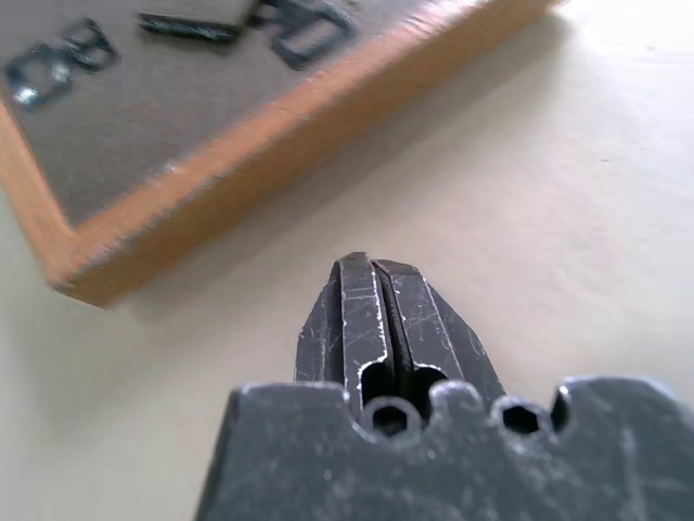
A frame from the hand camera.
ok so the point at (x=266, y=100) and the point at (x=428, y=350), which one is further away from the camera in this shot
Return JSON. Answer: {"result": "point at (x=266, y=100)"}
Work out how far the point at (x=111, y=90) is from the camera's viewpoint. (Unit: mm) Return JSON. Answer: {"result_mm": 120}
Quick one: depth of the point at (x=508, y=138)? (Unit: mm) Return JSON. Answer: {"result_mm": 126}
The point at (x=500, y=145) is less than 300 millimetres from camera, true? Return JSON. Answer: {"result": true}
